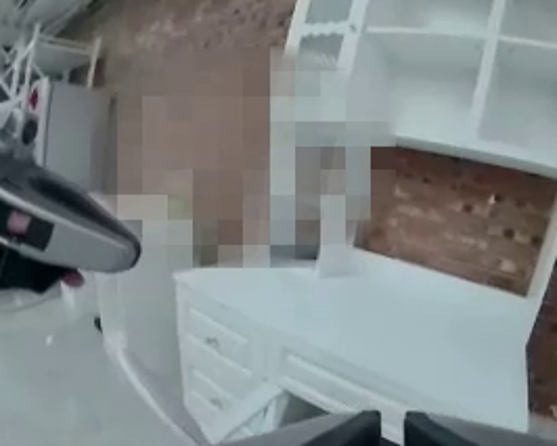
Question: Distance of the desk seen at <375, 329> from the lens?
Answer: 747 mm

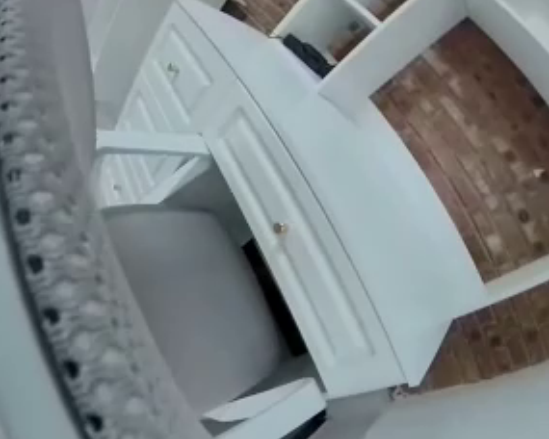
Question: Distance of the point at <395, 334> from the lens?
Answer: 398 mm

